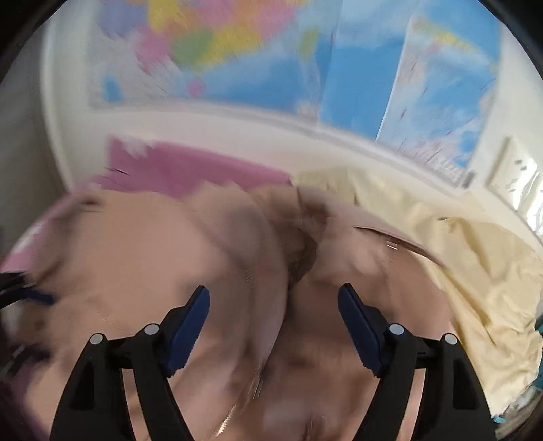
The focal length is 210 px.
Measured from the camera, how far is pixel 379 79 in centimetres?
18.7

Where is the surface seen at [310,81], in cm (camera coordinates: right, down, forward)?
(5.5, -21.3, 23.3)

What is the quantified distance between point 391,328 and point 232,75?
1.213ft

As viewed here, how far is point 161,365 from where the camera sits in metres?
0.052

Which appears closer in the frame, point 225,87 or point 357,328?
point 357,328

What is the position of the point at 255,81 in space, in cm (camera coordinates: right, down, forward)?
(-2.6, -23.4, 26.0)

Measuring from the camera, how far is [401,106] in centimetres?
19.8

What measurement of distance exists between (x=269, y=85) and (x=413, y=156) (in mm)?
242

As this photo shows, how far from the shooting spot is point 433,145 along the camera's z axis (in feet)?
0.703

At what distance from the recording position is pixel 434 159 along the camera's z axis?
227 mm

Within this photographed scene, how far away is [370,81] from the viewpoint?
0.638 feet

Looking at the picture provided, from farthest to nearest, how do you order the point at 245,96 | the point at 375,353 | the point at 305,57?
the point at 245,96, the point at 305,57, the point at 375,353

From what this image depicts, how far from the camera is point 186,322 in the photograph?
7.6cm

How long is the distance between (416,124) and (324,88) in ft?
0.458

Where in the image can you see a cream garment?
(458, 244)

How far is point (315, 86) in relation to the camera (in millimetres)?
236

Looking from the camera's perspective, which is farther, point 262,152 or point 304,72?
point 262,152

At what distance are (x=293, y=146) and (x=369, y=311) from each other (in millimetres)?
294
